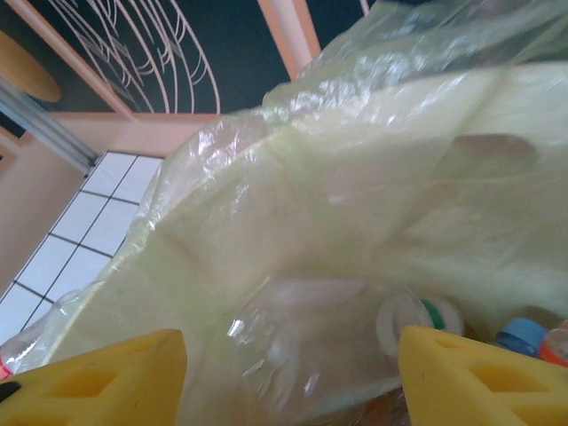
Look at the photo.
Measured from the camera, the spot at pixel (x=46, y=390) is 0.06 m away.
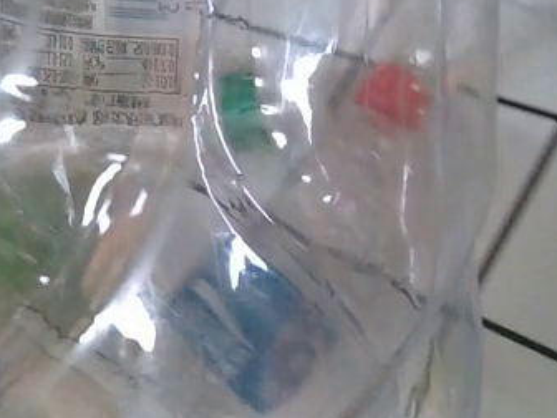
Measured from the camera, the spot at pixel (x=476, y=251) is 0.29 m away.
